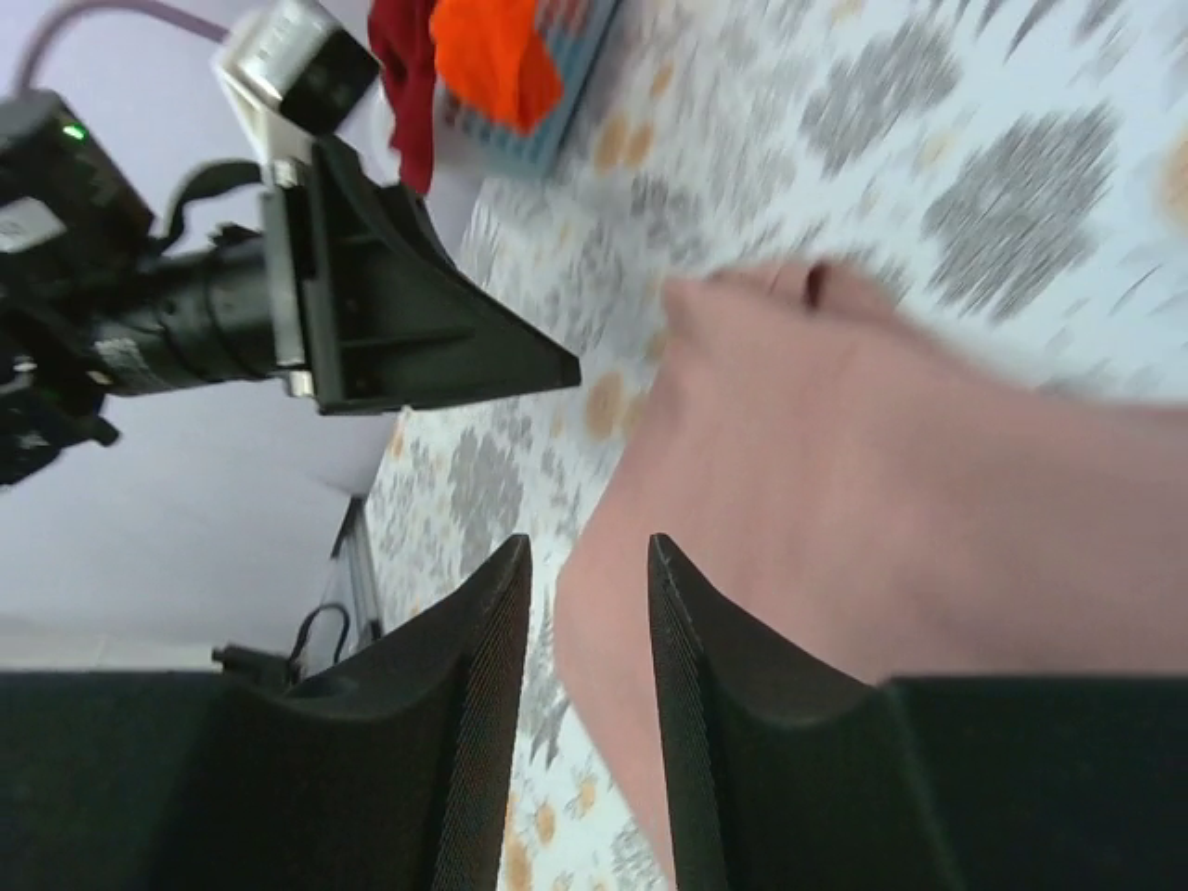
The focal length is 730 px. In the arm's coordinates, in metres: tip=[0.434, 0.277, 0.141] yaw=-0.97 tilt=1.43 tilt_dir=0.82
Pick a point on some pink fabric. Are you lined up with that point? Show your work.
Pink fabric: pixel (917, 515)
Going straight down, the gripper lands at: (911, 611)
Error right in the picture ≈ 0.007 m
Error up in the picture ≈ 0.026 m
Picture right, in the arm's axes = (cos(yaw), sin(yaw)) = (cos(-0.97), sin(-0.97)) = (0.565, -0.825)
Picture up, in the arm's axes = (-sin(yaw), cos(yaw)) = (0.825, 0.565)
Move = error right · picture right + error up · picture up = 0.007 · (0.565, -0.825) + 0.026 · (0.825, 0.565) = (0.025, 0.009) m
Target = tip + move = (0.434, 0.277) + (0.025, 0.009) = (0.459, 0.286) m
Length of the move = √(0.025² + 0.009²) = 0.027 m
Lined up (within 0.02 m)? 0.027 ≥ 0.02, so no
